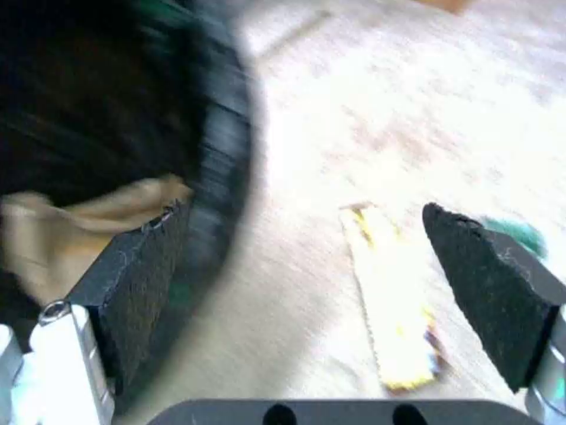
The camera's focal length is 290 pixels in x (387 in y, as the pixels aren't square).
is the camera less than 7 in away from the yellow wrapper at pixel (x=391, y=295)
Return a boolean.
false
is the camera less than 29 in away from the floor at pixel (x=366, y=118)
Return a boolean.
true
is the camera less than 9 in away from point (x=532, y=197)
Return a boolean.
false
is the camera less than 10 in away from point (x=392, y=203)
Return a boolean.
false
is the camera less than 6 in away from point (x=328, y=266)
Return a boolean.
false
